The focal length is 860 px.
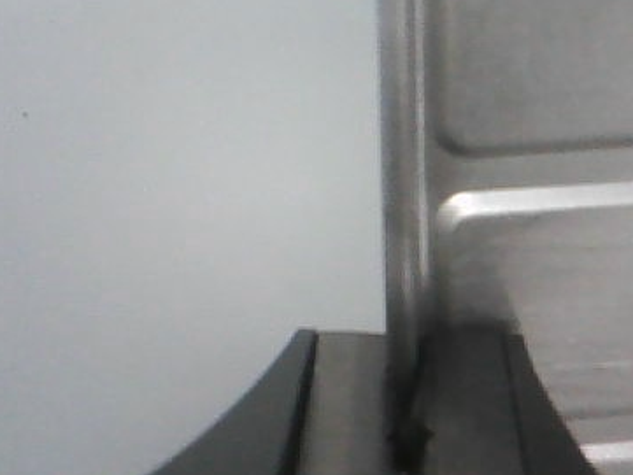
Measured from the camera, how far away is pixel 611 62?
4.44 inches

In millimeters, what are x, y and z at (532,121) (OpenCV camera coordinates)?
(29, -16, 115)

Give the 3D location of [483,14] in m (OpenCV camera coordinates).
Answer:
(0.021, -0.028, 0.109)

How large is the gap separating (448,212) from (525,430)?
35 millimetres

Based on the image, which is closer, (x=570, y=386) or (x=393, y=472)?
(x=393, y=472)

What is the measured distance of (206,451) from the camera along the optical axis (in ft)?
0.28

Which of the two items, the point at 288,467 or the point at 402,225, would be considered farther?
the point at 402,225

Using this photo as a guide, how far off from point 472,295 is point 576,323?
15mm

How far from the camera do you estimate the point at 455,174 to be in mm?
117

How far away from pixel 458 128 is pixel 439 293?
0.075 feet

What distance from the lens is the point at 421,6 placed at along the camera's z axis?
10.7 cm

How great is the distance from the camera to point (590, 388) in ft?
0.41

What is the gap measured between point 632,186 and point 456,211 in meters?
0.02

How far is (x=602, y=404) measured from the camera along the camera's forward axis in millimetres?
128

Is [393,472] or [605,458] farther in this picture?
[605,458]

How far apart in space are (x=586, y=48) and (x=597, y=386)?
0.05 meters

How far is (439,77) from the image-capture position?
0.11m

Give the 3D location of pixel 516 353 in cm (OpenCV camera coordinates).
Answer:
(2.6, 1.5, 11.1)

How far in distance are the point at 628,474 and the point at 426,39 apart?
73mm

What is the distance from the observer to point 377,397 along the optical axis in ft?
0.34

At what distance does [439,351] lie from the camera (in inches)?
4.39
